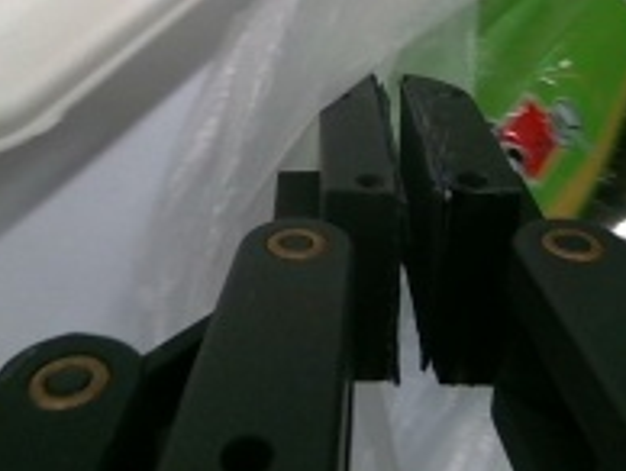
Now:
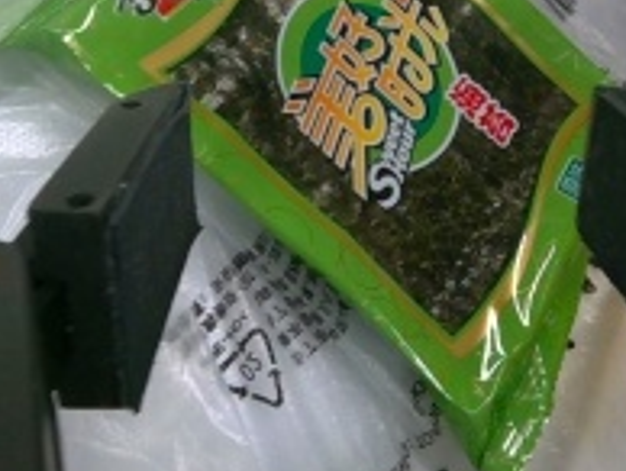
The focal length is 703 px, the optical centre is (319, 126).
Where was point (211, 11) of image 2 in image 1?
[584, 162]
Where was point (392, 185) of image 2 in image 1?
out of view
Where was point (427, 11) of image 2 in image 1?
out of view
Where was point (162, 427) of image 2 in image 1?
out of view
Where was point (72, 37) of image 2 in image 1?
hidden
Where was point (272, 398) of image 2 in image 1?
out of view
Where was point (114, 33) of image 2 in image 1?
hidden
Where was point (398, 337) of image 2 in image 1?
out of view
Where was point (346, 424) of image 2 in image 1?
out of view
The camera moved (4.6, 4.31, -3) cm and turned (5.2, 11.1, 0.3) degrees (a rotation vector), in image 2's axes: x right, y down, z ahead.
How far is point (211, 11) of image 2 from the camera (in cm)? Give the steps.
Same point in image 1: (584, 162)
Lens distortion: small
Corrected for the turn = (584, 162) rotated by (-5.2, -11.1, -0.3) degrees = (439, 222)
Shift in x = 439 - 211 = 228 px
Pixels from centre = 439 - 319 = 120 px
Depth = (focal length × move right - pixels from centre × move ahead) / shift = (703 × 4.6 - 120 × (-3)) / 228 = (3233.8 - (-360)) / 228 = 3593.8 / 228 = 15.8 cm
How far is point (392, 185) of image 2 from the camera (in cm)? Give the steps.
Same point in image 1: out of view, so can't triangulate
Depth by eye ≈ 16.2 cm
